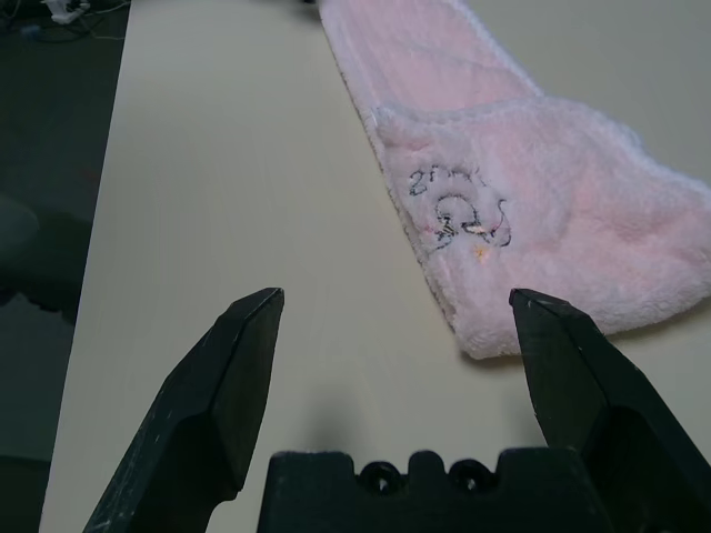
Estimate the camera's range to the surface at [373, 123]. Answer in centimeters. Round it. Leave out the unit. 26
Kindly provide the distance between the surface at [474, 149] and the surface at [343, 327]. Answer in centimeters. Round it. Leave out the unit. 12
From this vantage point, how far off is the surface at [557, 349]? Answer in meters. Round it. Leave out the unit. 0.10
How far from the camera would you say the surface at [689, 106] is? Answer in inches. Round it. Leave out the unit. 11
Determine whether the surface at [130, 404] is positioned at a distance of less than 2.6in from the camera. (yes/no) No
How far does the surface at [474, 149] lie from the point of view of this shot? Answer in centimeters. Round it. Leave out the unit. 22
